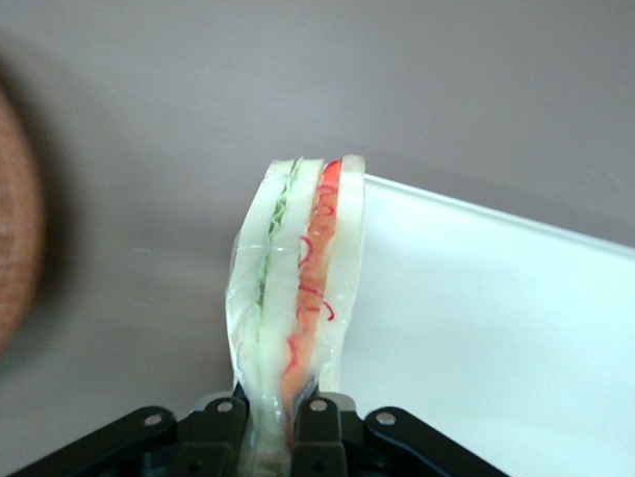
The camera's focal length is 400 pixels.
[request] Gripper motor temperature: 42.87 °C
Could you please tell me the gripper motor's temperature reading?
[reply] 42.87 °C
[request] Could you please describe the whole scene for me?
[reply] A black gripper is holding a wrapped sandwich with white bread and green and orange-red fillings. Behind it is a plain grey surface with a flat white tray-like object on the right. The edge of a round, reddish-brown woven item shows on the left.
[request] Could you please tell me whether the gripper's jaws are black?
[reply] Yes, the gripper's jaws are black.
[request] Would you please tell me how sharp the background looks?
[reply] Somewhat blurry
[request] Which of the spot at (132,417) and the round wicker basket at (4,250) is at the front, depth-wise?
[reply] spot at (132,417)
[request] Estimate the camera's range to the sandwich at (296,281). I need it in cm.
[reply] 15.0
